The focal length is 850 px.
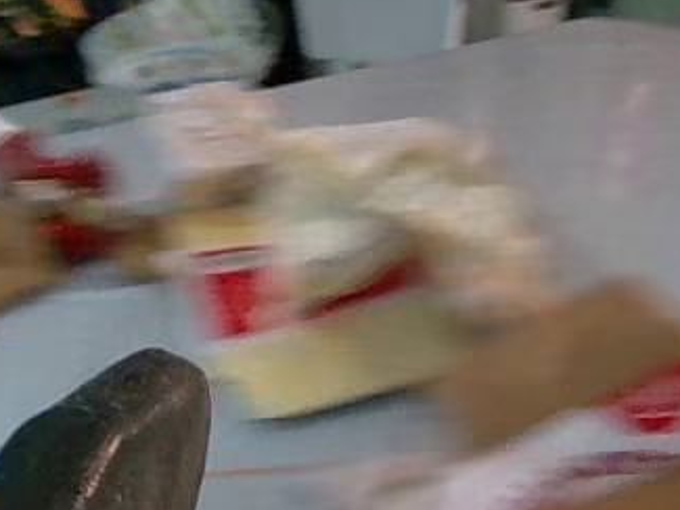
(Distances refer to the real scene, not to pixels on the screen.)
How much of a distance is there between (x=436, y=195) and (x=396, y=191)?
0.02m

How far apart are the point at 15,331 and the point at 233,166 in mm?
115

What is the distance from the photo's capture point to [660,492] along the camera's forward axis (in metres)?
0.20

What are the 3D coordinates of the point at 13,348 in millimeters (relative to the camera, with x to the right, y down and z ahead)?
(-116, 34, 312)

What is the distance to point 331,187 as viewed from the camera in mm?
324

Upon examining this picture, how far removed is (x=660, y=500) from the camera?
201mm

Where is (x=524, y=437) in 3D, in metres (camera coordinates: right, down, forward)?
(0.052, 0.051, 0.231)

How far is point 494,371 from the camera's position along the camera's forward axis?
0.25m

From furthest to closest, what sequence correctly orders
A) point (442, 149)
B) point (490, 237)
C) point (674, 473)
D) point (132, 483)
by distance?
point (442, 149)
point (490, 237)
point (674, 473)
point (132, 483)

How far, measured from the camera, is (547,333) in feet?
0.86

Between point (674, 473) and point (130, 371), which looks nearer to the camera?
point (130, 371)

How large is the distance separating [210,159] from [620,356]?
0.673 ft

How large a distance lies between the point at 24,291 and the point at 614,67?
0.69 m

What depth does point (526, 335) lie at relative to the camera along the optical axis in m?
0.26

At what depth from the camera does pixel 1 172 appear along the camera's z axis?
14.52 inches

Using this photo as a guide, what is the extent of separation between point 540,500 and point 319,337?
9.9 centimetres

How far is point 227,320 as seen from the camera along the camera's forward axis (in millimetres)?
305

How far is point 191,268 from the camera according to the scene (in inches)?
13.80

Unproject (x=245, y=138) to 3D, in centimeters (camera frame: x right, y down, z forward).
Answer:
(-4.2, -5.1, 39.4)

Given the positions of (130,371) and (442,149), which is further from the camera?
(442,149)

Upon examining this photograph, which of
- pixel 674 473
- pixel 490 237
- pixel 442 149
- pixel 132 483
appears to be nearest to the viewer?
pixel 132 483

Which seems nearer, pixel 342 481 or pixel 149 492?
pixel 149 492
